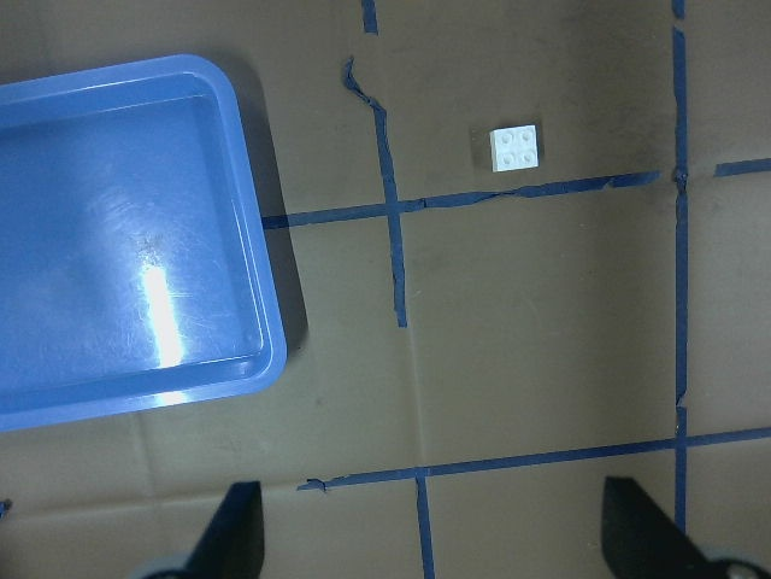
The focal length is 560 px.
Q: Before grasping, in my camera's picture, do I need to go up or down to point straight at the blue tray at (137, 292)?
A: up
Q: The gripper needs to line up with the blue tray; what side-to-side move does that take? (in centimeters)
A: 22 cm to the left
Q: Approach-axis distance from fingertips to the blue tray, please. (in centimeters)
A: approx. 31 cm
